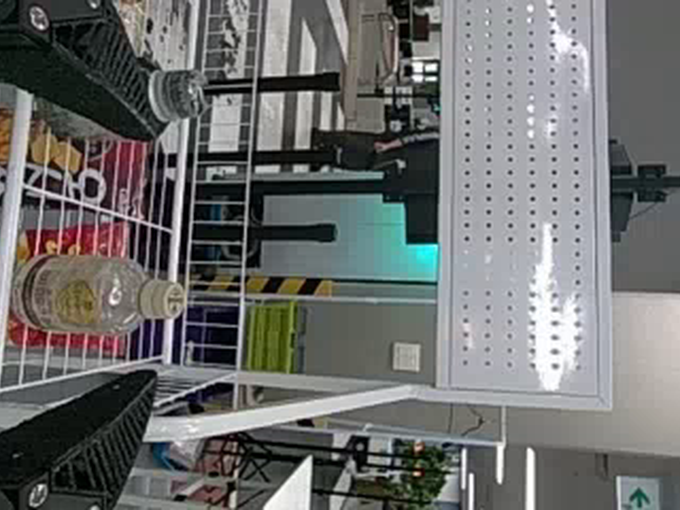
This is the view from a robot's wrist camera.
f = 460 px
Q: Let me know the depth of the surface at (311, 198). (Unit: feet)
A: 7.9 ft
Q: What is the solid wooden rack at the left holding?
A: The rack is white wire; it holds bottles and packets.
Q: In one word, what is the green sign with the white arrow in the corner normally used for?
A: Directions
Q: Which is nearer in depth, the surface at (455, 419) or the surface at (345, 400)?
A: The surface at (345, 400)
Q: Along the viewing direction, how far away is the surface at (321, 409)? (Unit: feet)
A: 1.4 ft
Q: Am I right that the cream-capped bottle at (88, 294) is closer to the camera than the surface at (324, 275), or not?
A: Yep
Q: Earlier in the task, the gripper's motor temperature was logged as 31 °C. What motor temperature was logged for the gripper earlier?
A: 31 °C
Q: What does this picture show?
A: A sideways view of a white wire rack holding plastic bottles and snack packets, with black gripper fingers at the left edge and a white perforated panel on the right.
